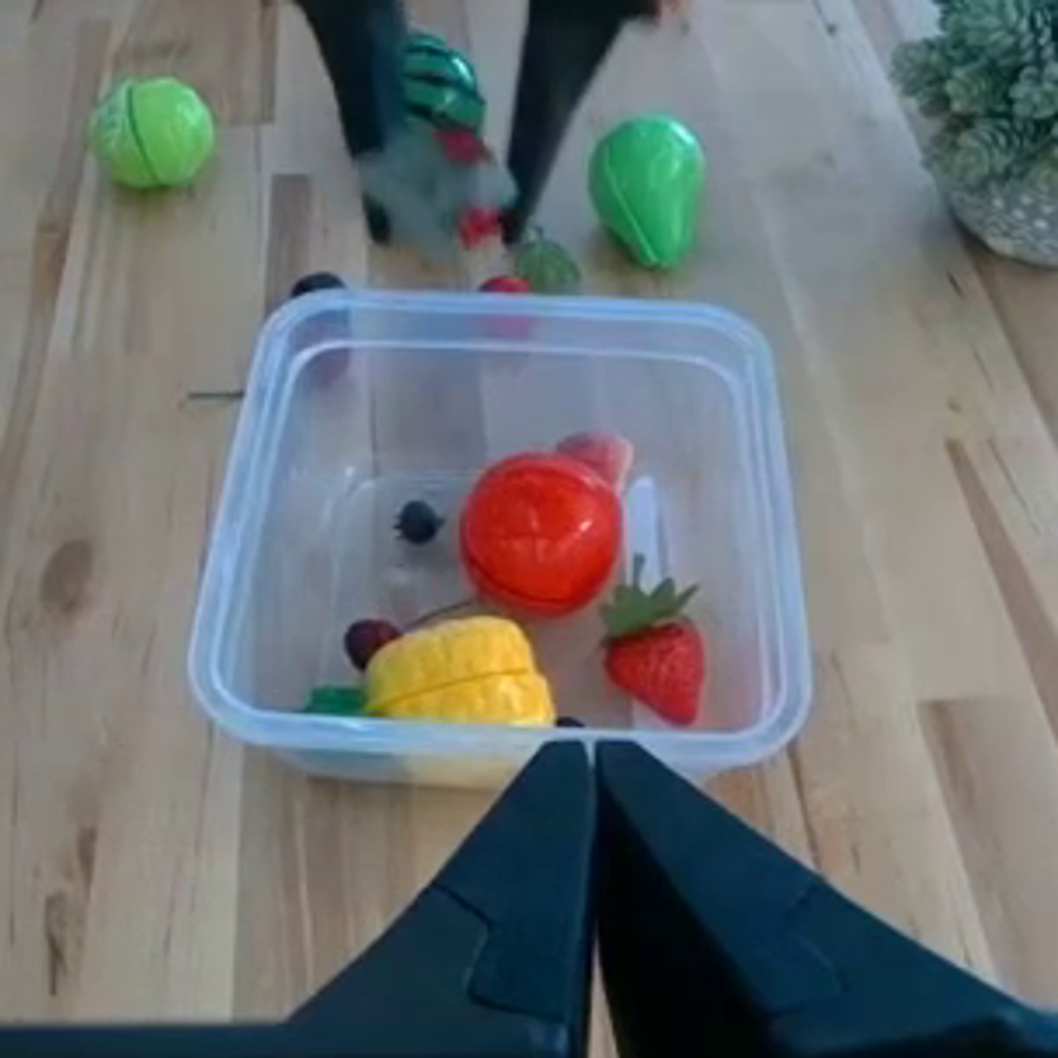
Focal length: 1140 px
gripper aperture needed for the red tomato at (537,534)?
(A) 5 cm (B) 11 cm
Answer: A
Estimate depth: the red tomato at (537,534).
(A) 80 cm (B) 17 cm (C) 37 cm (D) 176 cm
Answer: C
